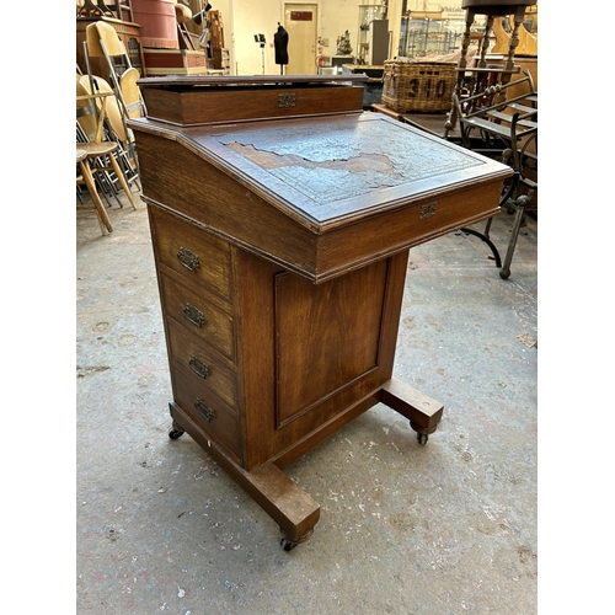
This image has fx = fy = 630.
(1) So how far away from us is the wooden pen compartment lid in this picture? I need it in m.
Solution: 1.3 m
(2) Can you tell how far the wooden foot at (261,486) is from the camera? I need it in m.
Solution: 1.4 m
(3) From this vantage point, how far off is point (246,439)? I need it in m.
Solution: 1.4 m
